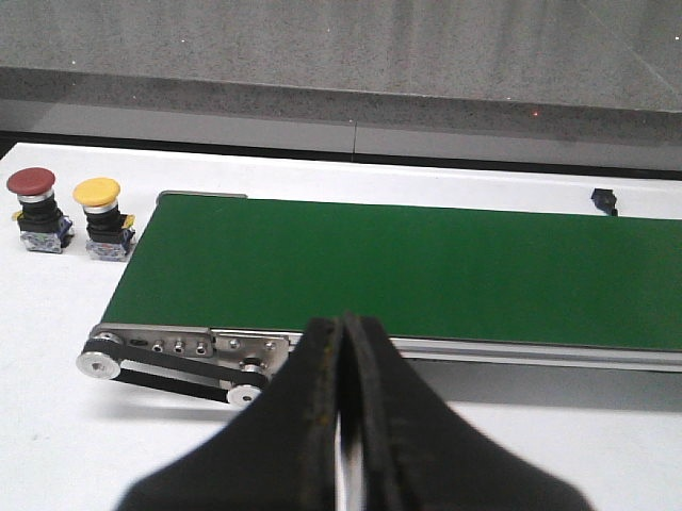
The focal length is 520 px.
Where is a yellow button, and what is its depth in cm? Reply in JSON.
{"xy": [100, 191], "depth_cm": 46.4}
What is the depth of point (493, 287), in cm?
40.1
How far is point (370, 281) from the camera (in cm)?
40.1
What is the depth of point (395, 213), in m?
0.467
